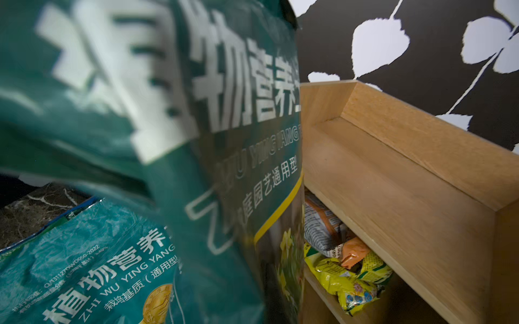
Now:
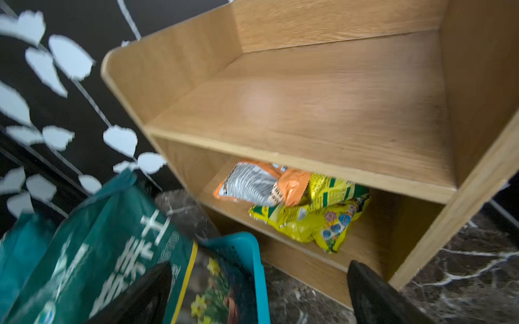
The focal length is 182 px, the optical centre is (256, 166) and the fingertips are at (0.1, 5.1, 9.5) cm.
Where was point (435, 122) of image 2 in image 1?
[481, 289]
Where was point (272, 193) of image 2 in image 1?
[335, 249]
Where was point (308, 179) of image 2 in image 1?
[363, 256]
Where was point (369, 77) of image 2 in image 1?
[436, 217]
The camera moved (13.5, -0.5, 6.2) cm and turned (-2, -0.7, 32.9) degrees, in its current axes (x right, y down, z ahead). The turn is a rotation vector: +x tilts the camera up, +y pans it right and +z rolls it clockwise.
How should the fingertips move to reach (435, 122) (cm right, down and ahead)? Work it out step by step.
Same point in image 1: (481, 289)
Lens distortion: small, but non-square pixels can throw off triangulation
Depth: about 12.3 cm
Right of the camera: about 12.1 cm
Down from the camera: about -2.8 cm
From the fingertips = (right, down, depth) - fingertips = (12.1, -2.8, 12.3) - (0.1, 5.1, 9.5) = (12.0, -7.9, 2.8) cm
Between the fingers? no
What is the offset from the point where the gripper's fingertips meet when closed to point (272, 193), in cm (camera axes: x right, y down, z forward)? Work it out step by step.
Same point in image 1: (335, 249)
Lens distortion: small
Without the rotation = (335, 249) rotated by (2, 0.7, -32.9) degrees = (367, 186)
Disparity in x = 367 - 272 = 95 px
Pixels from centre = 367 - 256 = 111 px
Depth = (focal length * move right - pixels from centre * move ahead) / disparity = (182 * 13.5 - 111 * 6.2) / 95 = (2457 - 688.2) / 95 = 1768.8 / 95 = 18.6 cm
Right of the camera: about 1.6 cm
Down from the camera: about 2.5 cm
From the fingertips = (right, down, depth) - fingertips = (1.6, 2.5, 18.6) - (0.1, 5.1, 9.5) = (1.5, -2.6, 9.1) cm
Between the fingers? no
